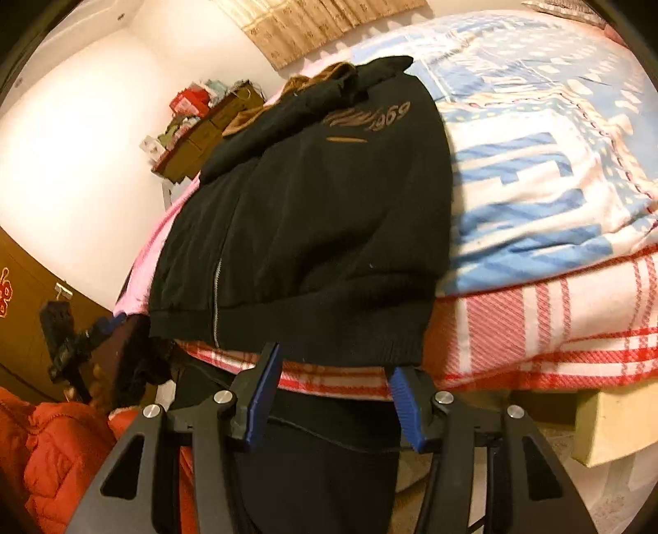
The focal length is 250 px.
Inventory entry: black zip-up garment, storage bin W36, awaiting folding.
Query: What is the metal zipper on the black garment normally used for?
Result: It is used to fasten the front of the garment closed or open it up.
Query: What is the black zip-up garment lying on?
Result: It is lying on the edge of the bed.
Query: From where this photo was taken, how far away is the spot at (403, 161)? Answer in a sentence.
Result: Measured from the camera, the spot at (403, 161) is 14.2 cm away.
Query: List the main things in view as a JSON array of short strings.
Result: ["black zip-up jacket", "bed", "blue and white bedding", "red and white plaid sheet", "curtain", "wooden furniture with items on top", "orange-red puffy garment", "gripper jaws"]
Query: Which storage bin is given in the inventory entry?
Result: Bin W36
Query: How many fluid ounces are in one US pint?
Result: 16 US fluid ounces
